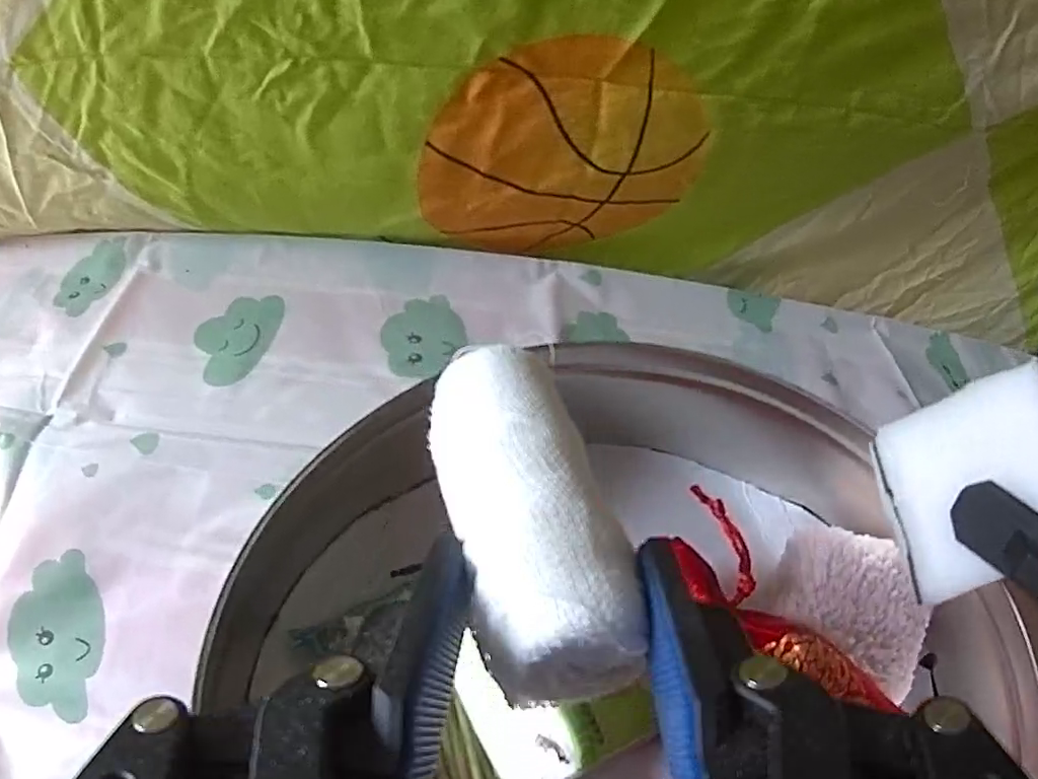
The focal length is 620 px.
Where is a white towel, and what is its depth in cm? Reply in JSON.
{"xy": [560, 619], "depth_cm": 9.5}
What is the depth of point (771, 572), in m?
0.22
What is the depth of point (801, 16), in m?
0.24
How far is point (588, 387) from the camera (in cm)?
24.3
